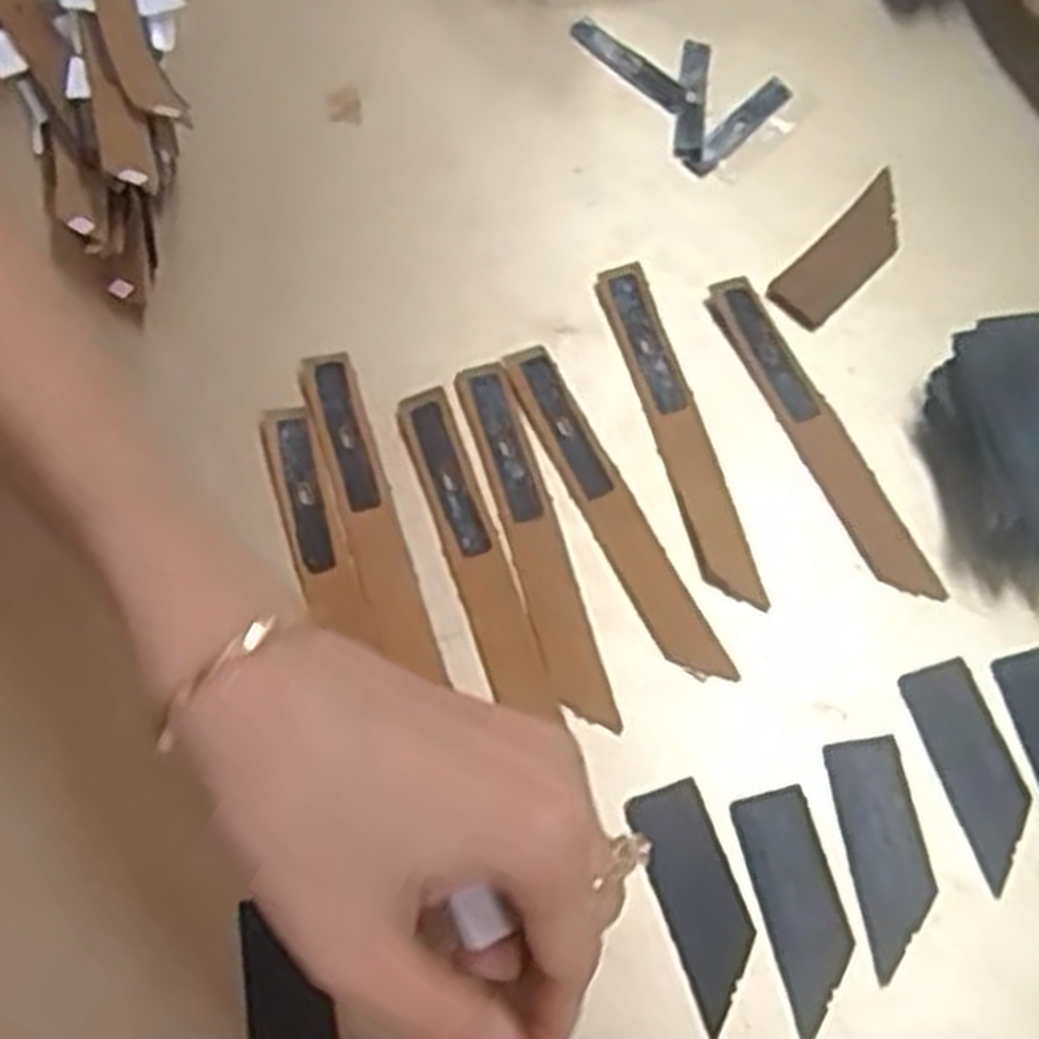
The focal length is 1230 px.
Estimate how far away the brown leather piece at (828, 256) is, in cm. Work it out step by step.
Edge pixels: (892, 176), (768, 300)
True span ≈ 6.2 cm
Span in pixels = sqrt((892 - 768)^2 + (300 - 176)^2) = 175 px
Distance = focal length * true span / span in pixels = 1230 * 6.2 / 175 = 43.6 cm
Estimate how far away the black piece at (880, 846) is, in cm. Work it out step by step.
Edge pixels: (830, 745), (890, 983)
True span ≈ 7.0 cm
Span in pixels = sqrt((890 - 830)^2 + (983 - 745)^2) = 245 px
Distance = focal length * true span / span in pixels = 1230 * 7.0 / 245 = 35.1 cm
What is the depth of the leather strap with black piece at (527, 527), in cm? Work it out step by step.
Edge pixels: (478, 368), (595, 725)
True span ≈ 11.7 cm
Span in pixels = sqrt((595 - 478)^2 + (725 - 368)^2) = 376 px
Distance = focal length * true span / span in pixels = 1230 * 11.7 / 376 = 38.3 cm
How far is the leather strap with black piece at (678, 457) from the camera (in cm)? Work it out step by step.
Edge pixels: (616, 268), (742, 603)
True span ≈ 11.6 cm
Span in pixels = sqrt((742 - 616)^2 + (603 - 268)^2) = 358 px
Distance = focal length * true span / span in pixels = 1230 * 11.6 / 358 = 39.9 cm
